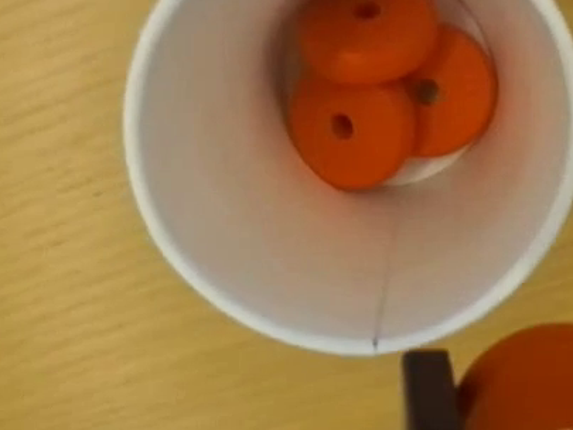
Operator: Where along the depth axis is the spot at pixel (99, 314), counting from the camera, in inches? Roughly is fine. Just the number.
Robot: 13
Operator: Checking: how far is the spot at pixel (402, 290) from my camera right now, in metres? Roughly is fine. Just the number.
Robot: 0.23
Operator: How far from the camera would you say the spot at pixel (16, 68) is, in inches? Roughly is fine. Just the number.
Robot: 13
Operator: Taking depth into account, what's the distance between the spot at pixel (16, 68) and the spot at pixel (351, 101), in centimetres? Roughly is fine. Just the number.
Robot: 11
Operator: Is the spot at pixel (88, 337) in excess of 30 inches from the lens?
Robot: no
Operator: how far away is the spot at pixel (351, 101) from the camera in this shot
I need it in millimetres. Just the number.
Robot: 277
